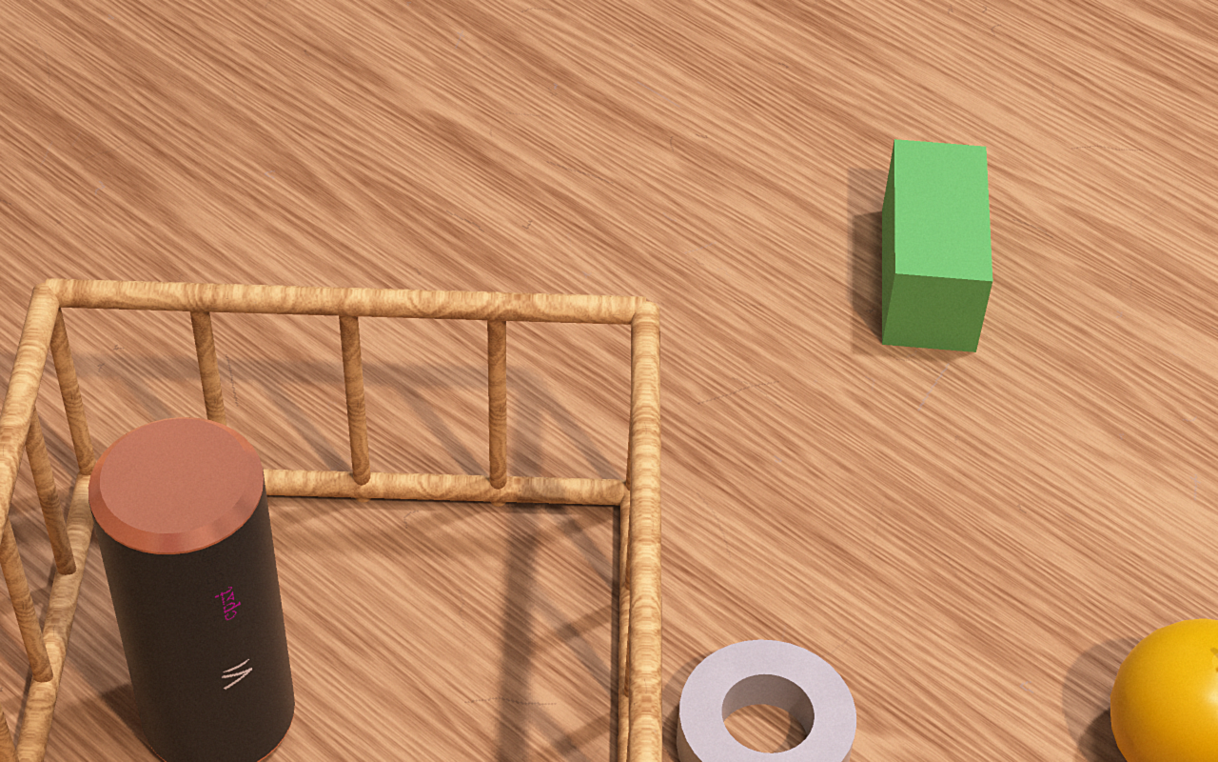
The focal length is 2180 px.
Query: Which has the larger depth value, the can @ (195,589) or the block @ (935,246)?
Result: The block.
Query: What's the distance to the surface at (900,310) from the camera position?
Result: 875 millimetres.
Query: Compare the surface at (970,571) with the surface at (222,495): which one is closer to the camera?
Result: The surface at (222,495).
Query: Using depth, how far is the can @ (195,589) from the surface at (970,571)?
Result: 302 millimetres.
